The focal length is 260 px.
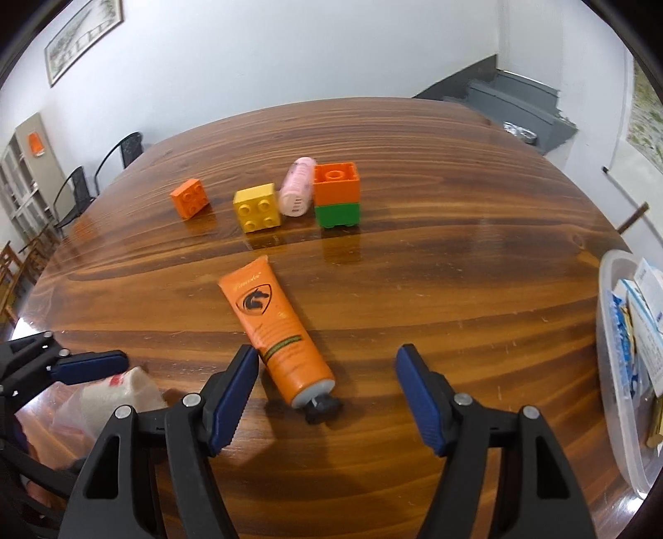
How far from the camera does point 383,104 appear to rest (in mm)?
490

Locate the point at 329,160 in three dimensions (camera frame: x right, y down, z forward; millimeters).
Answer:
(4, -146, 279)

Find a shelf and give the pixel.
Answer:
(25, 174)

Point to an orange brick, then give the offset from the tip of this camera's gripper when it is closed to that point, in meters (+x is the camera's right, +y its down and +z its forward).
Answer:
(189, 198), offset (-0.140, -0.123, 0.092)

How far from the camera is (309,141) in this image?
333 millimetres

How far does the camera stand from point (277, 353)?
4.37 inches

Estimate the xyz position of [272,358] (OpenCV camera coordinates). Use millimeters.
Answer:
(-25, 35, 111)

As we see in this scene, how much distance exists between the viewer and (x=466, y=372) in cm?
11.2

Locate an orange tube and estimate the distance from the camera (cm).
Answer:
[276, 328], 12.0 cm

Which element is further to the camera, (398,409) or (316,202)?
(316,202)

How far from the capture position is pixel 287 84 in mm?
1354

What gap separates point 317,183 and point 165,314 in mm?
142

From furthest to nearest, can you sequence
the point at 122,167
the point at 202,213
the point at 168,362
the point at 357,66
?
1. the point at 122,167
2. the point at 357,66
3. the point at 202,213
4. the point at 168,362

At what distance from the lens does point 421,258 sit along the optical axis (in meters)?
0.165

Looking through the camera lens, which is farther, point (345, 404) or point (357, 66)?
point (357, 66)

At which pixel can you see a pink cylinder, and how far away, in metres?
(296, 193), 0.188 metres

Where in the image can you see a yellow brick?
(257, 207)

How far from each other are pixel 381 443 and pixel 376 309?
0.075 m

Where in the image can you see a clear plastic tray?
(611, 332)

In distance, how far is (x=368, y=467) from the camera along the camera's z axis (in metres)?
0.091

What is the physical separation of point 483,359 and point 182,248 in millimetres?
244

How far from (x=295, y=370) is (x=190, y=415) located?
0.050 meters

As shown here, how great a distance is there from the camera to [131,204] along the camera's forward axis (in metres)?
0.299
